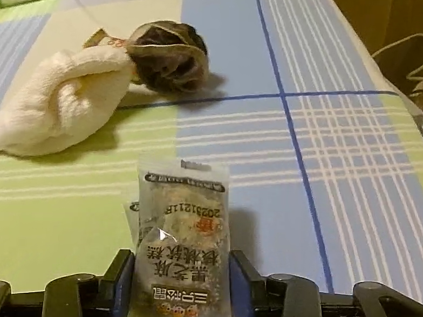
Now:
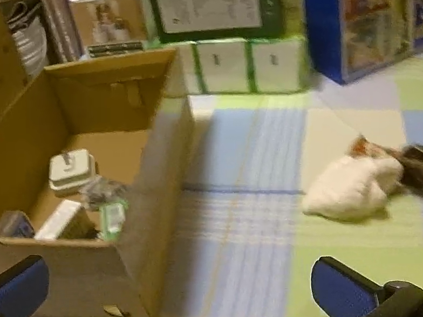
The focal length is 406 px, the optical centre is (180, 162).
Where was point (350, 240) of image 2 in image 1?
[43, 188]
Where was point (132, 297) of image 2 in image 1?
out of view
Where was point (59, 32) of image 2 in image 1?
out of view
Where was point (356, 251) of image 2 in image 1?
[46, 208]
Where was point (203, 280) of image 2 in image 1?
out of view
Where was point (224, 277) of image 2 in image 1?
out of view
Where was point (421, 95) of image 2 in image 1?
out of view
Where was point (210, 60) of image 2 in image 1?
out of view
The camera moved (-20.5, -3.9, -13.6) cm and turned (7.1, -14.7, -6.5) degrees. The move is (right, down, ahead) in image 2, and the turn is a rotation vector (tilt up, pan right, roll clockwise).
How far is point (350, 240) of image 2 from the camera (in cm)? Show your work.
Match in image 1: (43, 188)
Lens distortion: too large to triangulate
Depth by eye ≈ 39.4 cm
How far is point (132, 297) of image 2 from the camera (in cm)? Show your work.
Match in image 1: out of view, so can't triangulate
Depth by eye ≈ 32.5 cm
